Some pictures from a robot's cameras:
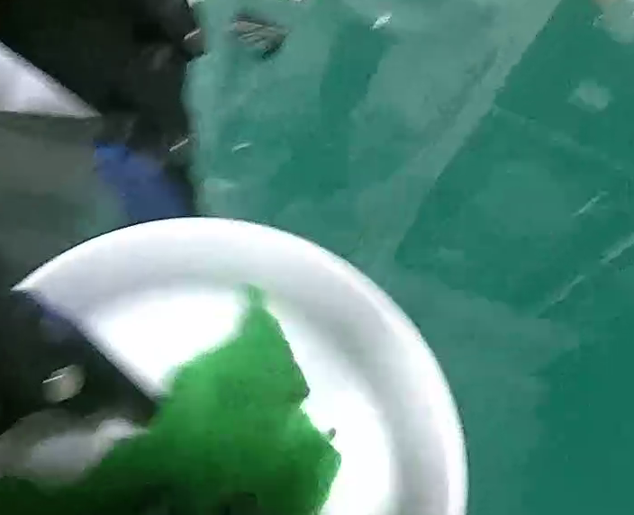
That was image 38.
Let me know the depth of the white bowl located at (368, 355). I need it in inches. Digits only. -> 6.5
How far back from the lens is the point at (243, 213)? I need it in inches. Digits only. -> 8.8
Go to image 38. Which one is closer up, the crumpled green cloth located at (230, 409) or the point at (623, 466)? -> crumpled green cloth located at (230, 409)
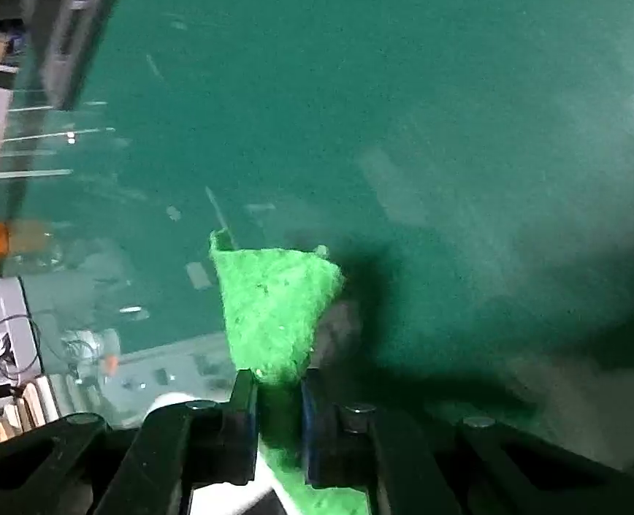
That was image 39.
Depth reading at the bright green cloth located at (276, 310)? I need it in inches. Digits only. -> 5.8
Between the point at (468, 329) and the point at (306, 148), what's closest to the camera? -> point at (468, 329)
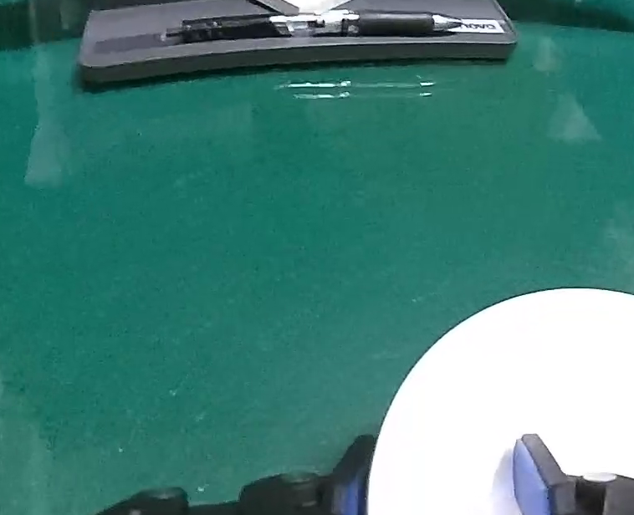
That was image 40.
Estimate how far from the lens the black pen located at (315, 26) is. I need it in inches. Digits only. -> 11.1
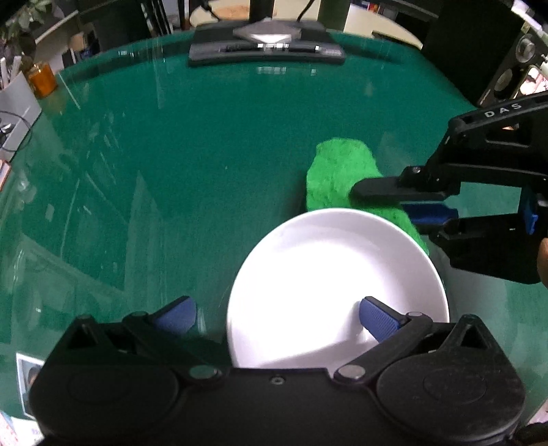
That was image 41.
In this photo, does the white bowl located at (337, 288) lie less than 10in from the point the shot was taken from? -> Yes
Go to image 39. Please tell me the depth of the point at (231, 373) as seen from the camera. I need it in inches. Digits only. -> 9.9
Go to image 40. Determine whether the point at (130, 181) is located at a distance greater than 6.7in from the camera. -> Yes
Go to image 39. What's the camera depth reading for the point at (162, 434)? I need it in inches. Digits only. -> 3.3
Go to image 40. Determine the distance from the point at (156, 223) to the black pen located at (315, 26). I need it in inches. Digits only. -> 5.0
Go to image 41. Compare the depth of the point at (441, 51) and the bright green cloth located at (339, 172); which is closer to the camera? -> bright green cloth located at (339, 172)
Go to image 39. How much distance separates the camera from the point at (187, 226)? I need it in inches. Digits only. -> 10.4
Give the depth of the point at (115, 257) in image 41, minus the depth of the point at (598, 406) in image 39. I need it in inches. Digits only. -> 1.2
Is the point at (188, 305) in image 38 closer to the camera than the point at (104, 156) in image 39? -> Yes
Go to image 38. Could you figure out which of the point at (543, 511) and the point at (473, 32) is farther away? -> point at (473, 32)
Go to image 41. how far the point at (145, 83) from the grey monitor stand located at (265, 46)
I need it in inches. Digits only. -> 6.5
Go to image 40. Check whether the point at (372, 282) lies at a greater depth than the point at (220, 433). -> Yes
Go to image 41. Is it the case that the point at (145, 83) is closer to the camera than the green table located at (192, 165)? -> No
